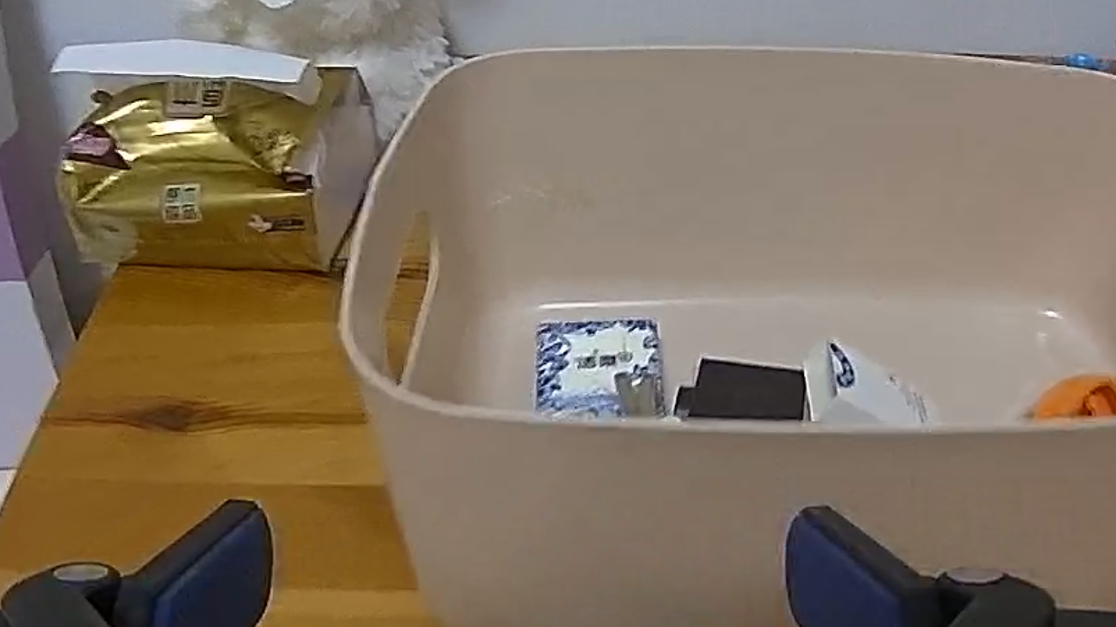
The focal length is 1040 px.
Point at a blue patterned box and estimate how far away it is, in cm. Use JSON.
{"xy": [594, 363], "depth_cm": 38.7}
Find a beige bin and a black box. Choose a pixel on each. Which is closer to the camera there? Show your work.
Beige bin: pixel (647, 535), depth ≈ 24.9 cm
Black box: pixel (743, 391), depth ≈ 36.0 cm
Depths: 24.9 < 36.0
Closer: beige bin
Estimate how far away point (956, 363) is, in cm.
41.0
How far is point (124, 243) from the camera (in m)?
0.484
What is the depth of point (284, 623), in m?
0.323
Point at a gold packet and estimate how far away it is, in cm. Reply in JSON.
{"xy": [198, 189], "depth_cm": 46.5}
